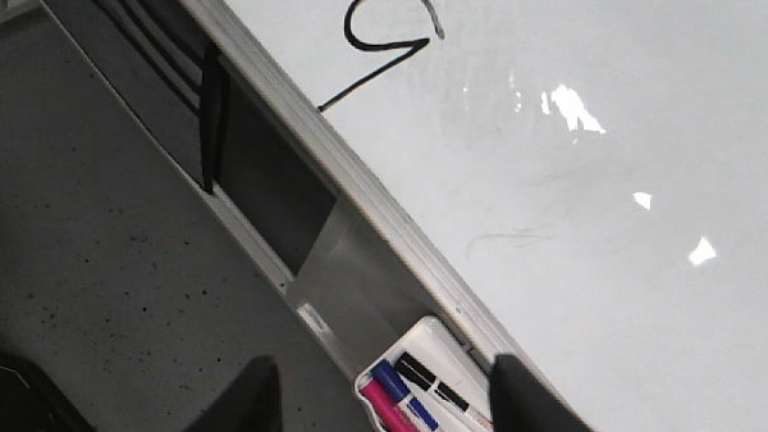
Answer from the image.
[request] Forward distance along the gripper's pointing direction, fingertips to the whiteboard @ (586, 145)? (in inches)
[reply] Still 8 in.
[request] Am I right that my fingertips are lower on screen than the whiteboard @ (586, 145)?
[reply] Yes.
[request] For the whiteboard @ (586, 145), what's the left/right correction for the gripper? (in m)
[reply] Roughly 0.10 m to the right.
